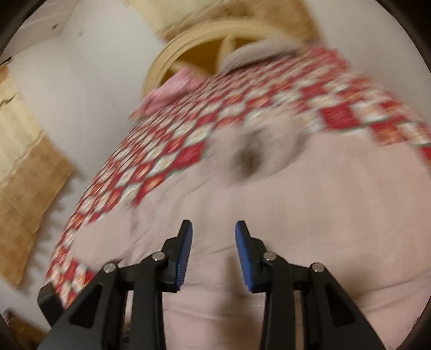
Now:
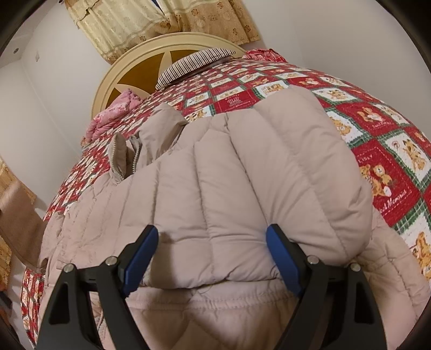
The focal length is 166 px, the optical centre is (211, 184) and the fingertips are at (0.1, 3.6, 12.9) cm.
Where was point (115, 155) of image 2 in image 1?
[236, 155]
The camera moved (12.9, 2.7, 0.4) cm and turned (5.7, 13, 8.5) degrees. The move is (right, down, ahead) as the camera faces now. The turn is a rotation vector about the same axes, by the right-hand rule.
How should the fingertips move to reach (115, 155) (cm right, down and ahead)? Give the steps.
Match in image 1: (236, 155)
Lens distortion: too large to triangulate
Depth ≈ 23.7 cm
Right of the camera ≈ -15.8 cm
Down from the camera ≈ -4.8 cm
From the fingertips = (right, down, depth) - fingertips = (-15.8, -4.8, 23.7) - (0.1, 3.6, 12.9) = (-15.9, -8.4, 10.8) cm
Would the fingertips close on that exact spot? no
